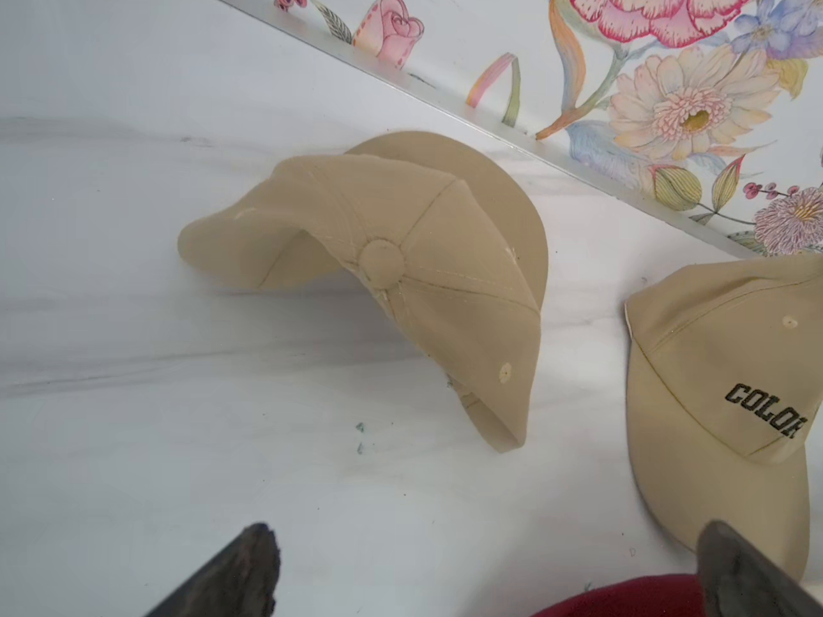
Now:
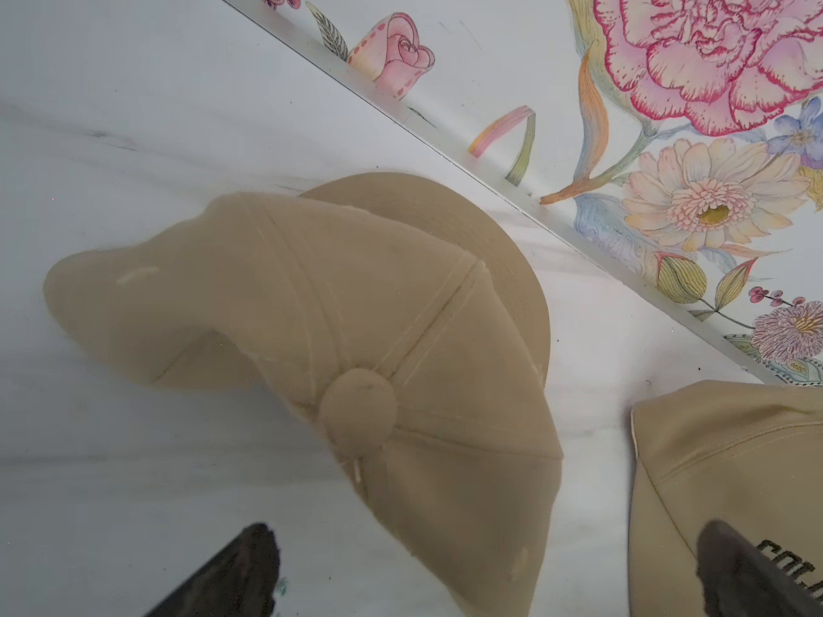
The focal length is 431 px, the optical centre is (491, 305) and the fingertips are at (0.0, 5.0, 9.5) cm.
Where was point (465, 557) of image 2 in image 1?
[465, 360]
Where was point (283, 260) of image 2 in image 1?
[327, 188]
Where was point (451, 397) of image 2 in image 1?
[441, 260]
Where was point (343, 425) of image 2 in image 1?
[373, 271]
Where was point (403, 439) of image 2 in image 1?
[410, 284]
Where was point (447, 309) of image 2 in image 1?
[432, 206]
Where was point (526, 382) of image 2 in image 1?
[497, 253]
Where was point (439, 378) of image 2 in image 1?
[431, 248]
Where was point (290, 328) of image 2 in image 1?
[336, 222]
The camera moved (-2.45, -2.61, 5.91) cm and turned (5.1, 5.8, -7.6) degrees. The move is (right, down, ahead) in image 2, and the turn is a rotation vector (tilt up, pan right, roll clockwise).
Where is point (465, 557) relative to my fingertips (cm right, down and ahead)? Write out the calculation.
Same point in image 1: (465, 360)
Lens distortion: small
Corrected for the turn = (465, 360) rotated by (-5.1, -5.8, 7.6) degrees = (410, 393)
Disparity in y = 393 - 557 = -164 px
Pixels from centre = 393 - 305 = 88 px
Depth = (focal length * move down - pixels from centre * move ahead) / disparity = (431 * (-2.61) - 88 * 5.91) / (-164) = (-1124.91 - 520.08) / (-164) = -1644.99 / (-164) = 10.0 cm
Right of the camera ~ -0.6 cm
Down from the camera ~ 5.5 cm
From the fingertips = (right, down, depth) - fingertips = (-0.6, 5.5, 10.0) - (0.0, 5.0, 9.5) = (-0.6, 0.5, 0.5) cm
Between the fingers? yes
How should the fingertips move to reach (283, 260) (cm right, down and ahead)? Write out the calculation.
Same point in image 1: (327, 188)
Lens distortion: small, but non-square pixels can throw off triangulation
Depth by eye ~ 9.8 cm
Right of the camera = (x - centre x) * depth / focal length = (283 - 491) * 9.8 / 431 = -4.7 cm
Down from the camera = (y - centre y) * depth / focal length = (260 - 305) * 9.8 / 431 = -1.0 cm
From the fingertips = (right, down, depth) - fingertips = (-4.7, -1.0, 9.8) - (0.0, 5.0, 9.5) = (-4.7, -6.0, 0.3) cm
Between the fingers? no
